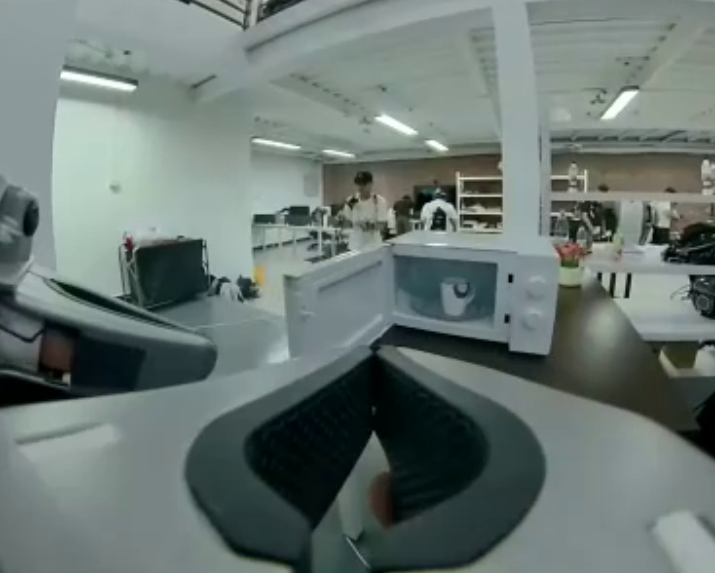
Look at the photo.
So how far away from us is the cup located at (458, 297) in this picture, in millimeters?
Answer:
approx. 747 millimeters
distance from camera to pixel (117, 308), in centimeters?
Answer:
approx. 14.6 centimeters
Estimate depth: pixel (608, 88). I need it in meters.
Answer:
approx. 2.288 meters
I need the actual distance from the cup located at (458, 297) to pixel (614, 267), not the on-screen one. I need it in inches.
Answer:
approx. 51.4 inches
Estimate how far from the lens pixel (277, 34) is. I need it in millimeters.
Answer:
approx. 1885 millimeters
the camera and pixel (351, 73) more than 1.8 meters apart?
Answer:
yes
